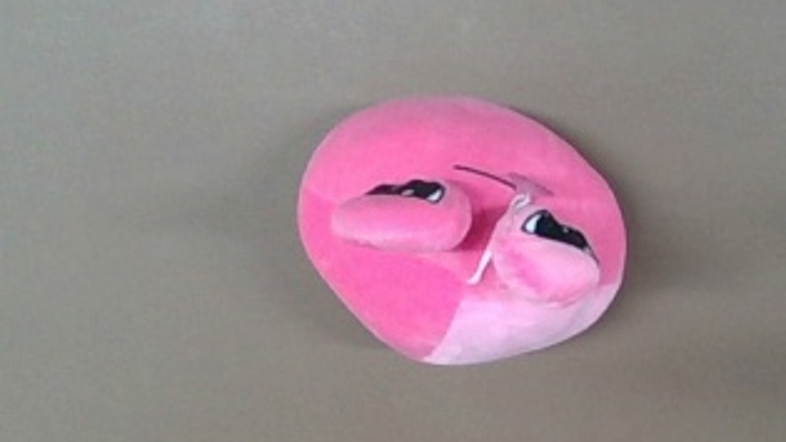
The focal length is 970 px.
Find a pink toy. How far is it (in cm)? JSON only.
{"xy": [455, 221], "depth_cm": 44.0}
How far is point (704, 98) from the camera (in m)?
0.596
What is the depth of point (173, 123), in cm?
62.4
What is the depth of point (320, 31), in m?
0.605
